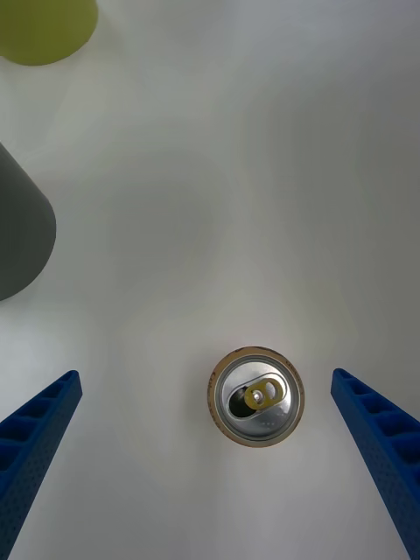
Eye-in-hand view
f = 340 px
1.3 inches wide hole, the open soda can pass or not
no
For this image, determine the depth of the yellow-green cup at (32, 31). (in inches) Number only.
16.8
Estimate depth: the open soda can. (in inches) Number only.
8.7
